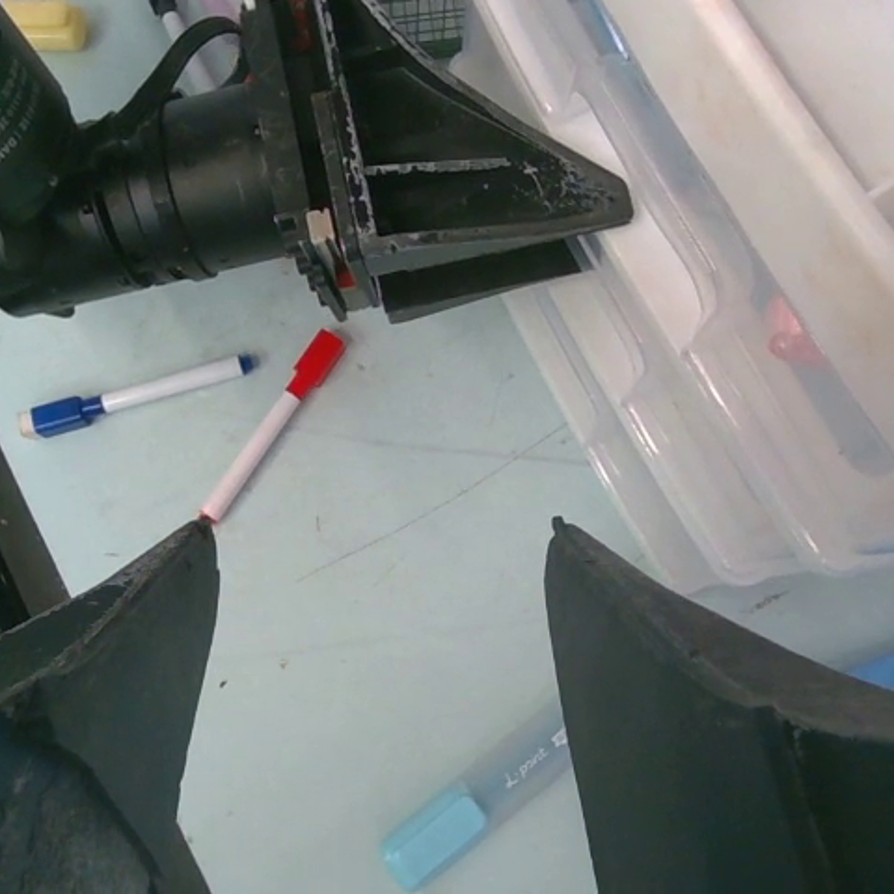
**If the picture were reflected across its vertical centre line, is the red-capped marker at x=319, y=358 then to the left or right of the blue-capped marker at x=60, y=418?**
left

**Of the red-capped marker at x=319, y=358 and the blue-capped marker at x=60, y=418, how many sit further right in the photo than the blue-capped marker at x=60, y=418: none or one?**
one

